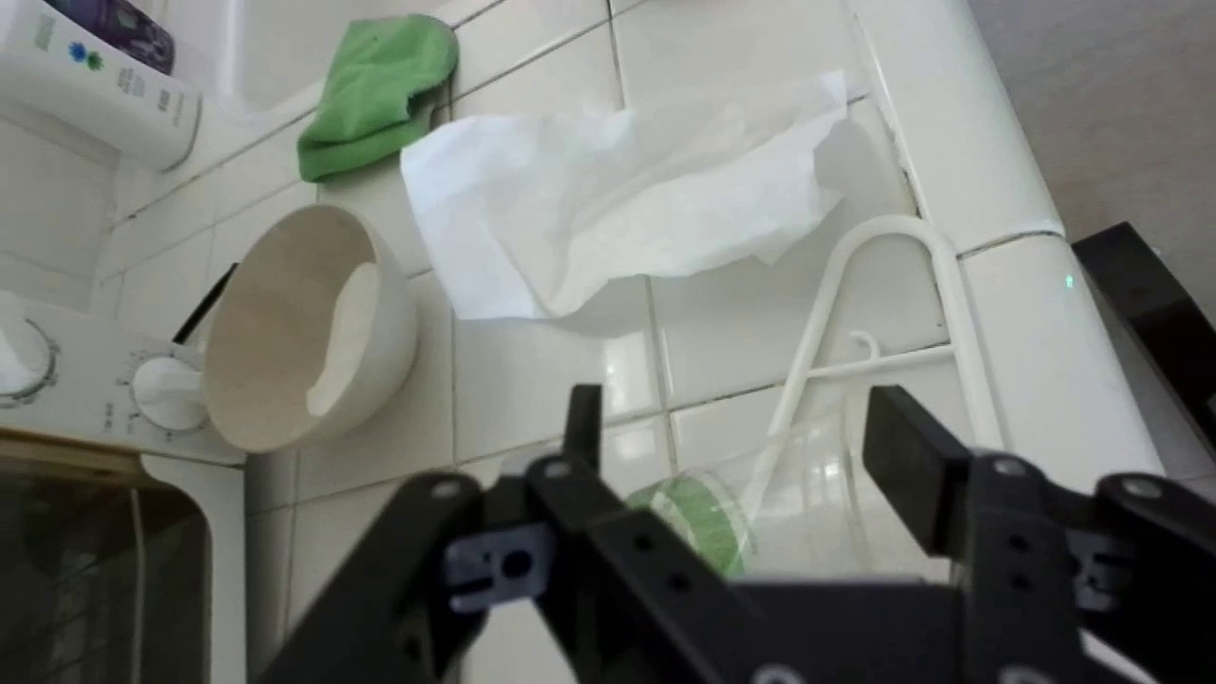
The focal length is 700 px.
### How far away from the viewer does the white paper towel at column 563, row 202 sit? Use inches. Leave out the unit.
12.9

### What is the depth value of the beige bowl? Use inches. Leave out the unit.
14.5

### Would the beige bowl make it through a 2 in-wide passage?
no

